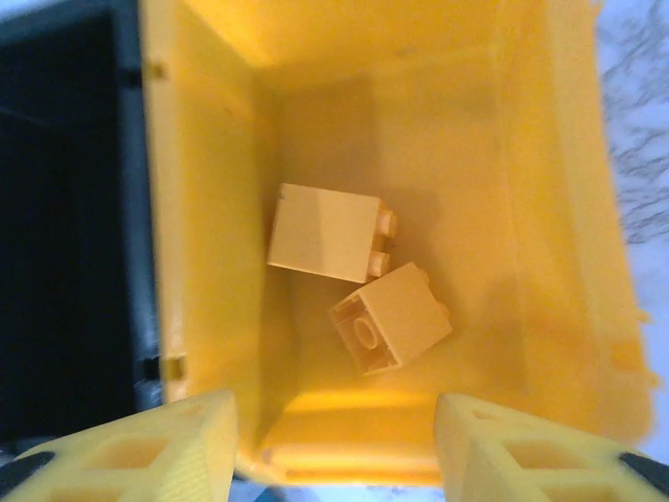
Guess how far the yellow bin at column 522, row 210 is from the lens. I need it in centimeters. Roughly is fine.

15

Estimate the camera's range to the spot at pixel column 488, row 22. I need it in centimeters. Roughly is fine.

16

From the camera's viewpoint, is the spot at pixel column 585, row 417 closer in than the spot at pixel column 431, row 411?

yes

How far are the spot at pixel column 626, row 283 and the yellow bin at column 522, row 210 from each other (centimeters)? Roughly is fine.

6

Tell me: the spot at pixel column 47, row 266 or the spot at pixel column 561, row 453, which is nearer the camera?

spot at pixel column 561, row 453

